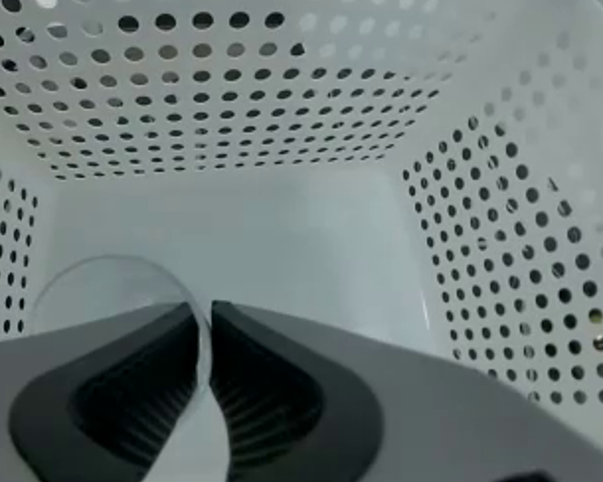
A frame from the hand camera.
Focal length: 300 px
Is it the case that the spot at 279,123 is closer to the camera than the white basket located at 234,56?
No.
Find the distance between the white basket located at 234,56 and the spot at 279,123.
Around 6.4 cm.
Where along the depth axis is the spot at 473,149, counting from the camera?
Around 20.2 cm.
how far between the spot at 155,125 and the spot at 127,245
Around 9.8 cm.
